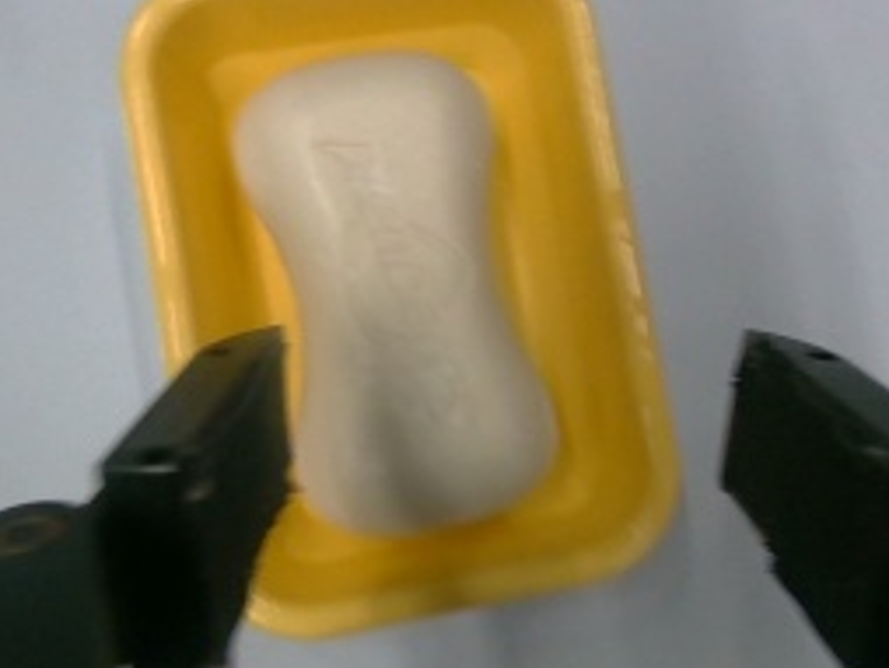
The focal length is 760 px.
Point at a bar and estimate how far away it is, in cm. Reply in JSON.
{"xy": [404, 292], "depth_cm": 13.7}
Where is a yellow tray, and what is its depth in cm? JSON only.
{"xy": [586, 264], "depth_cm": 15.6}
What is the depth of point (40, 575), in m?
0.060
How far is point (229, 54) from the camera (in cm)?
15.9
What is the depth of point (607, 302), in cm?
15.2
